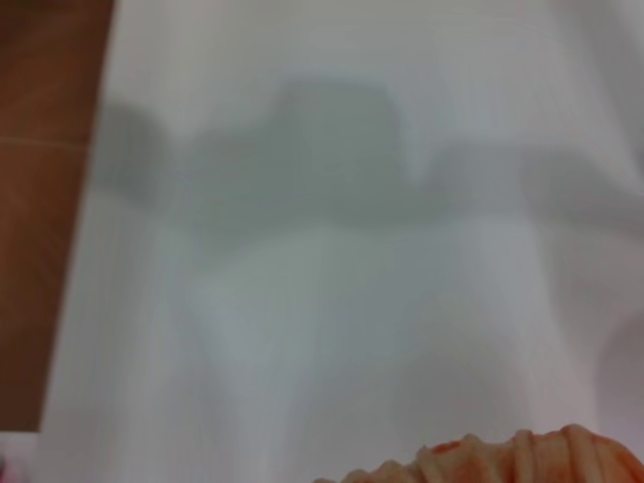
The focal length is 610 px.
Relative to the camera, the spot at pixel x=299, y=380 sits at a depth of 31 cm.
Taking depth into account, the spot at pixel x=293, y=249 and the spot at pixel x=101, y=387 are 13 cm apart.
distance from the spot at pixel x=493, y=178 to the spot at pixel x=331, y=135 is roughly 11 cm
Looking through the camera, the spot at pixel x=476, y=353 is about 34 cm away.
The spot at pixel x=293, y=249 is at a depth of 35 cm.
The distance from the camera to the spot at pixel x=101, y=387 comes out to 29 cm.
Seen from the camera, the spot at pixel x=171, y=214 lies at a depth of 35 cm.
The distance between the lens and the spot at pixel x=493, y=178 is 42 cm.
